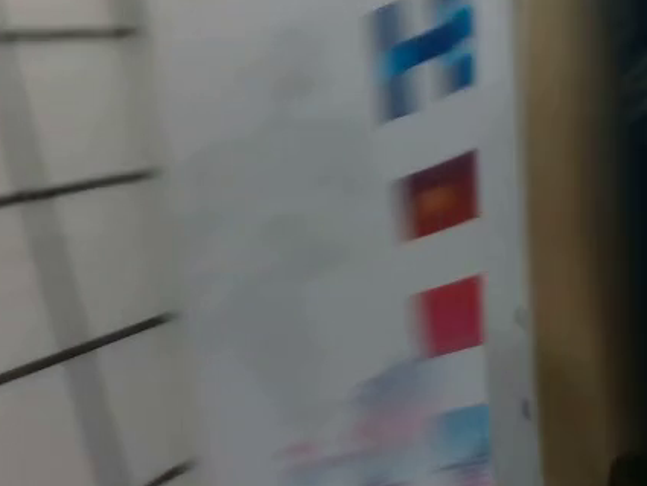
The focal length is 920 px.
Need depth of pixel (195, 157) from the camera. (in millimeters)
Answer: 314 mm.
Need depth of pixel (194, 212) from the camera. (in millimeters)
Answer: 309 mm.
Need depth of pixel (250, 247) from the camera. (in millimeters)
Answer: 322 mm.
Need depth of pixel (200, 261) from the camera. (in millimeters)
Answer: 307 mm.
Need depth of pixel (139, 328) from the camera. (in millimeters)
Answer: 280 mm.
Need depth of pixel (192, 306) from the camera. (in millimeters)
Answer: 300 mm.
